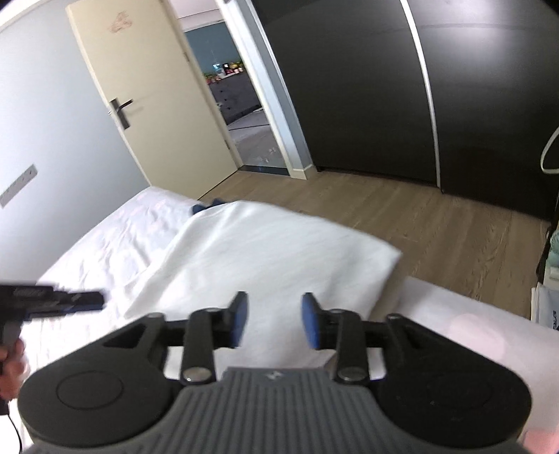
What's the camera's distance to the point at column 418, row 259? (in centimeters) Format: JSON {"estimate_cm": 88.9}
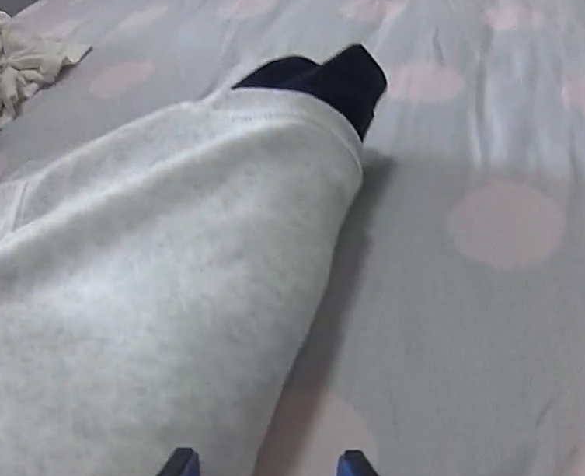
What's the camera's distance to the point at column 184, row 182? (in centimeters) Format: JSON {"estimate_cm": 25.3}
